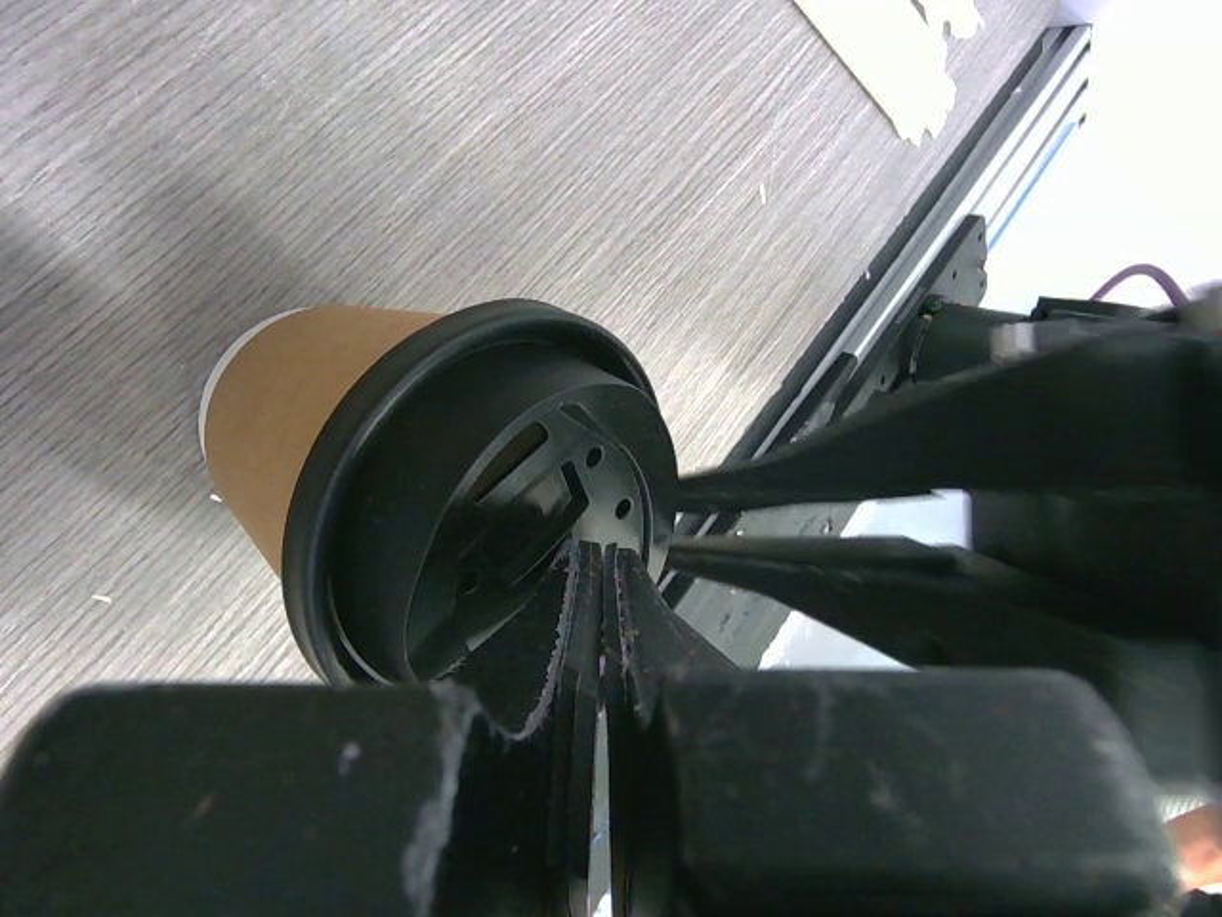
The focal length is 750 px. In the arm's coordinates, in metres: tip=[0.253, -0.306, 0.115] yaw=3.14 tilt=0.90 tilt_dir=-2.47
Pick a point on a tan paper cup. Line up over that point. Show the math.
Tan paper cup: pixel (277, 383)
Spot straight below the gripper: (345, 432)
Offset right in the picture: about -0.034 m
Offset up in the picture: about 0.030 m
Picture right, in the arm's axes = (cos(yaw), sin(yaw)) = (cos(3.14), sin(3.14)) = (-1.000, 0.002)
Picture up, in the arm's axes = (-sin(yaw), cos(yaw)) = (-0.002, -1.000)
Move = offset right * picture right + offset up * picture up = -0.034 * (-1.000, 0.002) + 0.030 * (-0.002, -1.000) = (0.034, -0.030) m
Target = tip + move = (0.253, -0.306) + (0.034, -0.030) = (0.287, -0.336) m
Distance to move = sqrt(0.034^2 + (-0.030)^2) = 0.045 m
Already lined up (within 0.02 m)? 0.045 >= 0.02, so no
